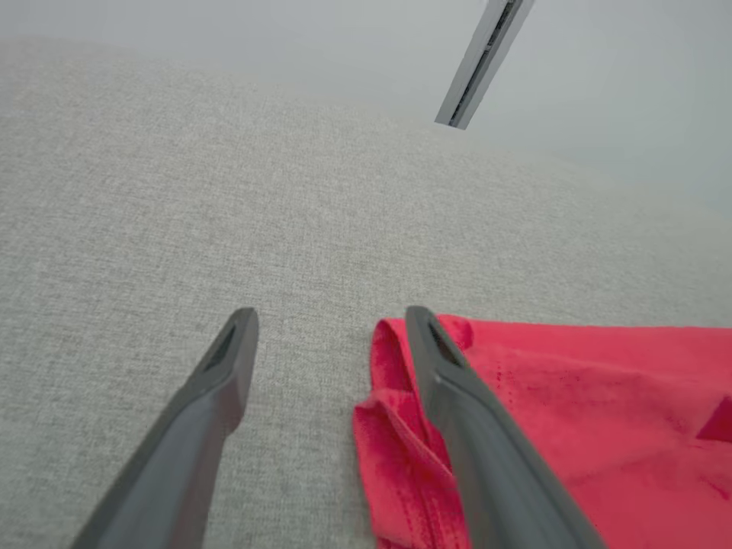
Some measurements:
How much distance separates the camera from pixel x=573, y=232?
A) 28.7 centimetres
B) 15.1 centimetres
A
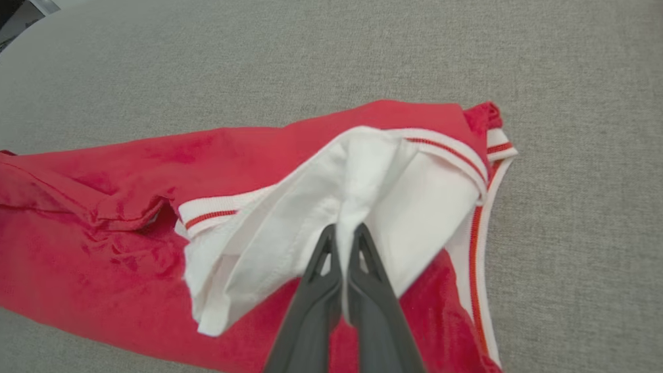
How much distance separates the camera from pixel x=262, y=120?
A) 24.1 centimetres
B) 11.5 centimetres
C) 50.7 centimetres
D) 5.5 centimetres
A
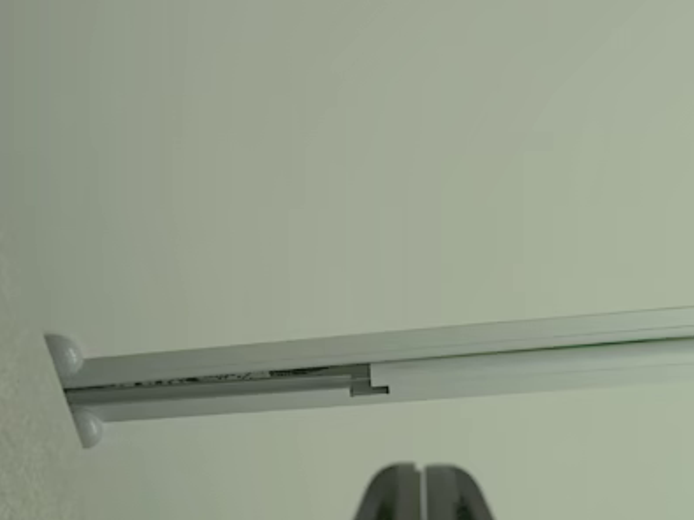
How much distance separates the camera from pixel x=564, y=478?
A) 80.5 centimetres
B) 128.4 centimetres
A
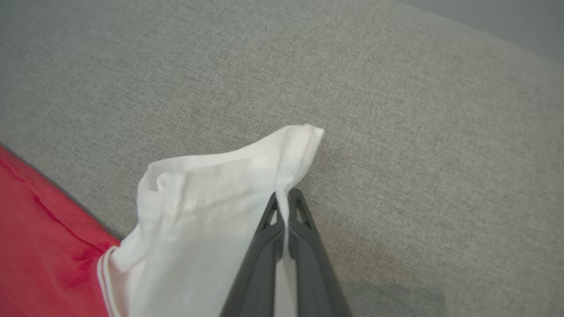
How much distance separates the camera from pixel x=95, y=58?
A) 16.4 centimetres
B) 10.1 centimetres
A
